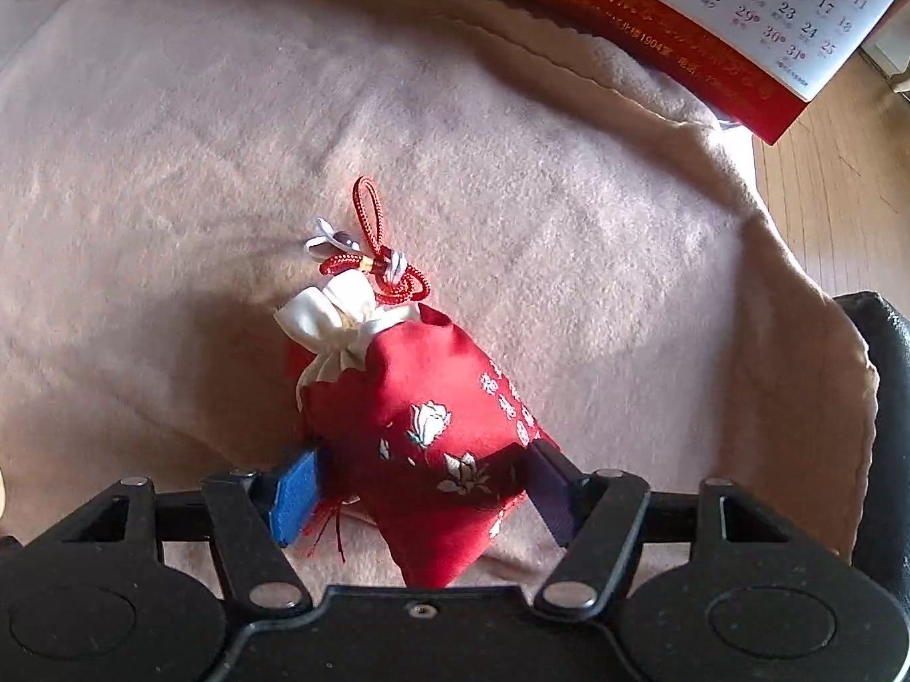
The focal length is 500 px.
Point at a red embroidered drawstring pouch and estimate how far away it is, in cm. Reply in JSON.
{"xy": [422, 429], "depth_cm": 11.7}
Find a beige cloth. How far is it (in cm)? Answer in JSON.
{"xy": [118, 142], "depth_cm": 17.5}
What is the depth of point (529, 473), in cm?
11.9
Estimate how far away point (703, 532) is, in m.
0.070
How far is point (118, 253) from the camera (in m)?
0.165
